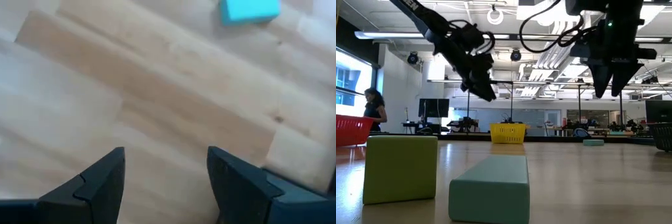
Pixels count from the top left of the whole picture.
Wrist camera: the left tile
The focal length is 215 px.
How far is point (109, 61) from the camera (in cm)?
21.8
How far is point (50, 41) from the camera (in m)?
0.210
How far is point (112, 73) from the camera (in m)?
0.218
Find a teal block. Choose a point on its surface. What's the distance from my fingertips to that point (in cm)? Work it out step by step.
Where the fingertips would meet: pixel (169, 155), depth: about 10.9 cm
Teal block: pixel (250, 10), depth: about 22.7 cm
Ahead = object depth - fingertip depth = 22.7 - 10.9 = 11.8 cm
Right of the fingertips: about 9.8 cm
Down from the fingertips: about -13.6 cm
Total distance = sqrt(ahead^2 + right^2 + down^2) = sqrt(11.8^2 + 9.8^2 + (-13.6)^2) = 20.5 cm
